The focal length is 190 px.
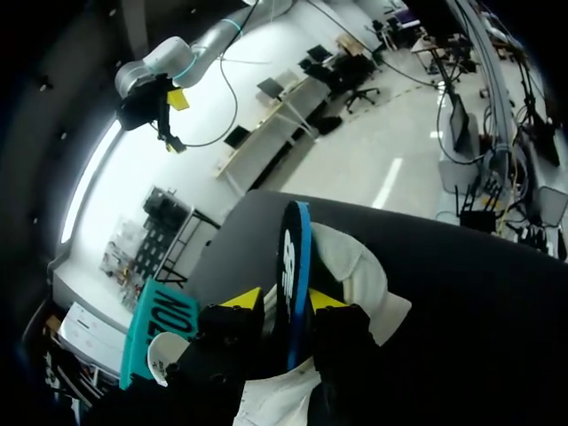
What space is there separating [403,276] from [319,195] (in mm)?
1660

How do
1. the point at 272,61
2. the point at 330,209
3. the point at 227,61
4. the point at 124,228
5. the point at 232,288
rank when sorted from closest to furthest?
the point at 330,209
the point at 232,288
the point at 124,228
the point at 227,61
the point at 272,61

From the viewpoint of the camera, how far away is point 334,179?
173.5cm

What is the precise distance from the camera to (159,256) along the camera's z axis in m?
2.151

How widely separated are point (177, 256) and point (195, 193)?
3.508 ft

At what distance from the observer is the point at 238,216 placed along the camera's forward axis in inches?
24.12

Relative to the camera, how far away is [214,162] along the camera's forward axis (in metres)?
2.639

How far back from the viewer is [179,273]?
8.950 ft

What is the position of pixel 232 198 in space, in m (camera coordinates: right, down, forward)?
(-0.817, -0.311, 2.885)

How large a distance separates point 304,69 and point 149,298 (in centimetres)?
307.4

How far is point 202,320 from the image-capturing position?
7.4 centimetres

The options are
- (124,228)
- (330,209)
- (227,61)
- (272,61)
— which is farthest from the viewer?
(272,61)

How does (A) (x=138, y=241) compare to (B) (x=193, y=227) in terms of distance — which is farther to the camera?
(B) (x=193, y=227)

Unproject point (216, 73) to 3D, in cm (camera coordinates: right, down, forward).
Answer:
(-114.6, -242.6, 228.9)

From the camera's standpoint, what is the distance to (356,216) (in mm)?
247

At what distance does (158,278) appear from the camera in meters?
2.505

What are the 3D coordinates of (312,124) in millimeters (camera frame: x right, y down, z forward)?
(439, -1449, 2636)

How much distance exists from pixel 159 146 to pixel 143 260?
1679 mm

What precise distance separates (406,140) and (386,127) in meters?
0.408

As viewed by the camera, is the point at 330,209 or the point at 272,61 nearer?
the point at 330,209

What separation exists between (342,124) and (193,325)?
8.767 feet

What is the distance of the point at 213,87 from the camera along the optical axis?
234.4 cm

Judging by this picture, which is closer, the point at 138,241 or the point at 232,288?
the point at 232,288
